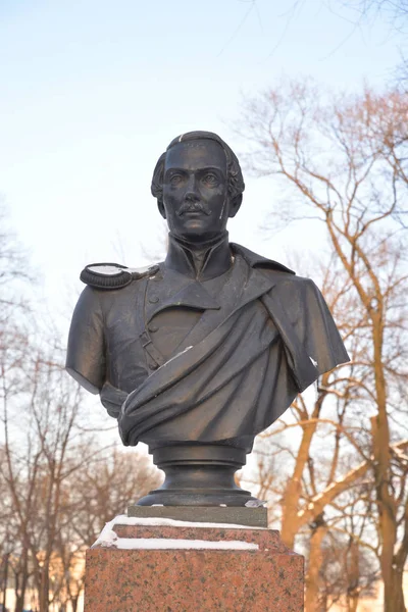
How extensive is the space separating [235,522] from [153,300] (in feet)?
4.06

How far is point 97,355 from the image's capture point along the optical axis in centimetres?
461

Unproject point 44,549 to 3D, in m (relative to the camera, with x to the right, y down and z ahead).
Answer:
(-3.99, 6.08, 22.17)

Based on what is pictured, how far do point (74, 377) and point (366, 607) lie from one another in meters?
35.7

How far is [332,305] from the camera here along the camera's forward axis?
19.2 m

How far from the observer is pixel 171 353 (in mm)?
4453

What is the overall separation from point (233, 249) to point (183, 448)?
1226mm

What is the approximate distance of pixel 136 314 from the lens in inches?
182

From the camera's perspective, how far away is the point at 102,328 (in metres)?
4.65

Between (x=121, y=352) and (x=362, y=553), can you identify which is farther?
(x=362, y=553)

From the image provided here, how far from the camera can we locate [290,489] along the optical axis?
19391 mm

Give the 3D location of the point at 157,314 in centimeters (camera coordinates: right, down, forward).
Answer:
(-24, 4, 458)

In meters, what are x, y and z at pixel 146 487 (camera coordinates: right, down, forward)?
(-2.05, 6.43, 31.48)

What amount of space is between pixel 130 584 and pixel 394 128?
1314 cm

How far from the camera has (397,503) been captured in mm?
19812

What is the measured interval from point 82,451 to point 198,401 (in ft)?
59.7

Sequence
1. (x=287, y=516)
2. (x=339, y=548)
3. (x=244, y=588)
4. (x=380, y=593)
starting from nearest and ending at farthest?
1. (x=244, y=588)
2. (x=287, y=516)
3. (x=339, y=548)
4. (x=380, y=593)

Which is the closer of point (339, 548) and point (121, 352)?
point (121, 352)

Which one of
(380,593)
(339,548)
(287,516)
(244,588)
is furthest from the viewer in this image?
(380,593)

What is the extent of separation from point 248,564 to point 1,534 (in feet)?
72.5

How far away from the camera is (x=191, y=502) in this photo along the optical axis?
13.6 ft

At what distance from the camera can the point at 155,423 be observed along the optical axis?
4.22 m

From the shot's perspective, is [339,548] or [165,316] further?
[339,548]
